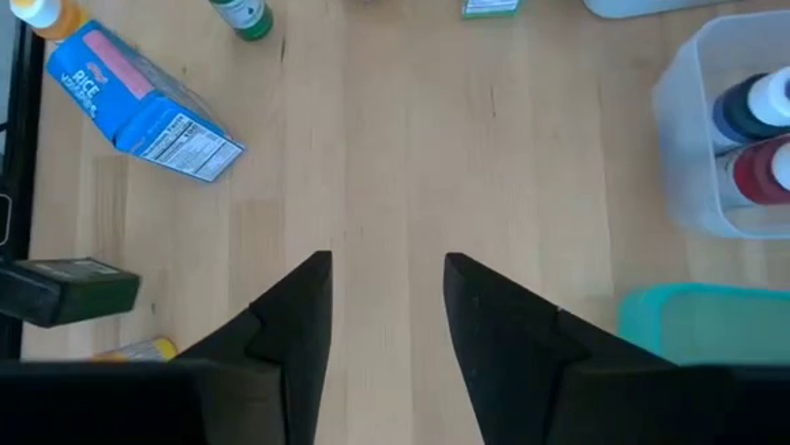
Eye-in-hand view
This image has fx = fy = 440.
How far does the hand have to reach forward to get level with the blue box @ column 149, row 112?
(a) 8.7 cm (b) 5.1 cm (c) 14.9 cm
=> c
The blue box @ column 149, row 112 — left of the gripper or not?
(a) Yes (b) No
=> a
